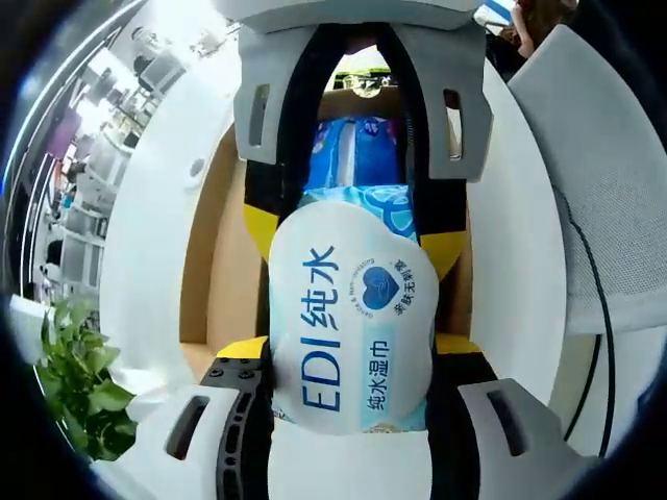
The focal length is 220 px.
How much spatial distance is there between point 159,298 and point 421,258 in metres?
0.440

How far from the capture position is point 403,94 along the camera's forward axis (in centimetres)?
6.8

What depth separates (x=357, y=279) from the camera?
0.285 feet

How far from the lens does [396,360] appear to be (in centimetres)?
7.7

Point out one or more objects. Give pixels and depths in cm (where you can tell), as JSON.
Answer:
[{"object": "soft wipes pack", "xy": [350, 313], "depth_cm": 8.4}, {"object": "open brown shoe box", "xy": [221, 261], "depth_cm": 25.0}, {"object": "plant", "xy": [82, 385]}, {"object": "black cable", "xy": [601, 293]}, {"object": "white round table", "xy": [146, 208]}]

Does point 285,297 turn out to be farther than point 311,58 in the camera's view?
Yes

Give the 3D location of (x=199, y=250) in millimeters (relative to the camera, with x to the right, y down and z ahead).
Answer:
(-189, 12, 247)

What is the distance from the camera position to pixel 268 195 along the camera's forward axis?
0.093 m

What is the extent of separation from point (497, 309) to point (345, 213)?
0.214 m

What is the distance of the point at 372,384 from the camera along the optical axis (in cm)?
7.6

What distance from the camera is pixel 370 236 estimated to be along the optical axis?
91mm

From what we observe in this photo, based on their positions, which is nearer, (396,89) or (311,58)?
(311,58)

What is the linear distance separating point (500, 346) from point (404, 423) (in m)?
0.189

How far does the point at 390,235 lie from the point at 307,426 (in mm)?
98

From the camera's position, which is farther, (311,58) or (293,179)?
(293,179)

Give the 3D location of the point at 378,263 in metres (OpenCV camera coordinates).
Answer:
(0.014, 0.009, 0.087)

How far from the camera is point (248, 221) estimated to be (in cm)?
10.2

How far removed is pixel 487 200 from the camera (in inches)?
8.71
